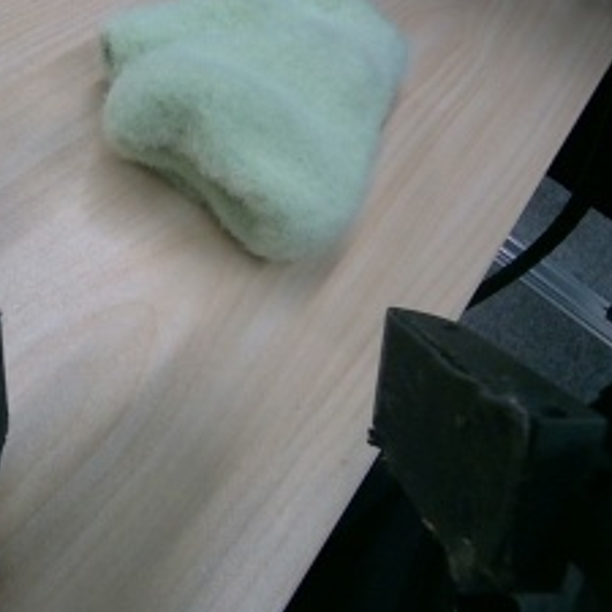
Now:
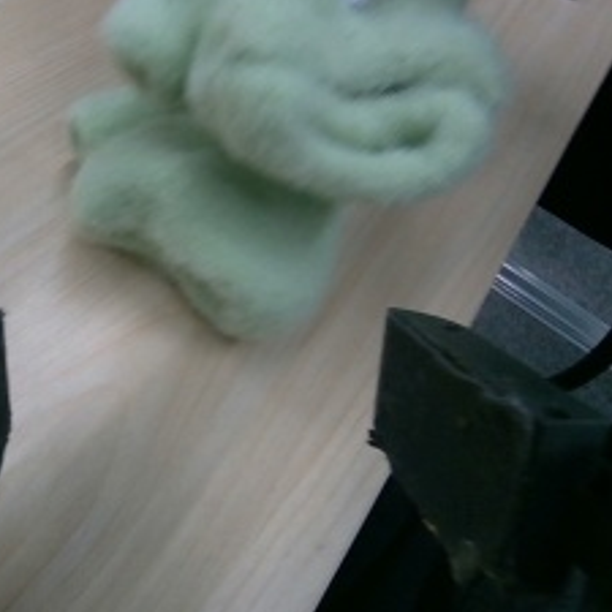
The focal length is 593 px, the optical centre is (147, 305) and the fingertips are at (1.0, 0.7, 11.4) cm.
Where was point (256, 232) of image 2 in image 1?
[293, 148]
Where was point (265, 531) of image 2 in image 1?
[291, 445]
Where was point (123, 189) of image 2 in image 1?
[161, 99]
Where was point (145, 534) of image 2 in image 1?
[175, 443]
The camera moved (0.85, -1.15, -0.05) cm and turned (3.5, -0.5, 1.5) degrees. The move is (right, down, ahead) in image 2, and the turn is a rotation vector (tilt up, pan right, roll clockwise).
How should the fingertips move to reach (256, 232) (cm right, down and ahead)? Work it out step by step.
Match in image 1: (293, 148)
Lens distortion: small
Corrected for the turn = (293, 148) rotated by (-3.5, 0.5, -1.5) degrees = (293, 182)
Parallax in y = 182 - 232 = -50 px
Pixels from centre = 182 - 305 = -123 px
Depth = (focal length * move down - pixels from centre * move ahead) / parallax = (593 * (-1.15) - (-123) * (-0.05)) / (-50) = (-681.95 - 6.15) / (-50) = -688.1 / (-50) = 13.8 cm
Right of the camera = (x - centre x) * depth / focal length = (256 - 147) * 13.8 / 593 = 2.5 cm
Down from the camera = (y - centre y) * depth / focal length = (232 - 305) * 13.8 / 593 = -1.7 cm
From the fingertips = (right, down, depth) - fingertips = (2.5, -1.7, 13.8) - (1.0, 0.7, 11.4) = (1.5, -2.4, 2.4) cm
Between the fingers? no
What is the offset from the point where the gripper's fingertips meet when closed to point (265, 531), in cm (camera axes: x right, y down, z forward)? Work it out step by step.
Match in image 1: (291, 445)
Lens distortion: small
Corrected for the turn = (291, 445) rotated by (-3.5, 0.5, -1.5) degrees = (303, 480)
Parallax in y = 480 - 531 = -51 px
Pixels from centre = 480 - 305 = 175 px
Depth = (focal length * move down - pixels from centre * move ahead) / parallax = (593 * (-1.15) - 175 * (-0.05)) / (-51) = (-681.95 - (-8.75)) / (-51) = -673.2 / (-51) = 13.2 cm
Right of the camera = (x - centre x) * depth / focal length = (265 - 147) * 13.2 / 593 = 2.6 cm
Down from the camera = (y - centre y) * depth / focal length = (531 - 305) * 13.2 / 593 = 5.0 cm
From the fingertips = (right, down, depth) - fingertips = (2.6, 5.0, 13.2) - (1.0, 0.7, 11.4) = (1.6, 4.3, 1.8) cm
Between the fingers? no
